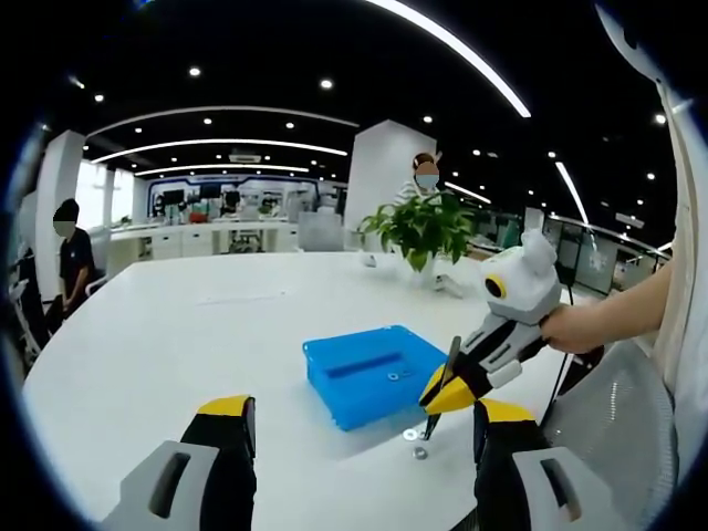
The estimated distance from the container at (371,371) to the potted plant at (422,227) is 482 millimeters.
In the real scene, pixel (326,323) and pixel (270,212) are separated by 4888 millimeters, point to point.
Along the camera's viewing axis, the container at (371,371) is 327 millimeters out.
Of pixel (457,447) and the potted plant at (422,227), the one farther from the camera is the potted plant at (422,227).
The estimated depth of pixel (321,186) from the camera is 4844 millimeters.
The straight-line distance between pixel (194,167) and pixel (372,446) is 5941 millimeters.
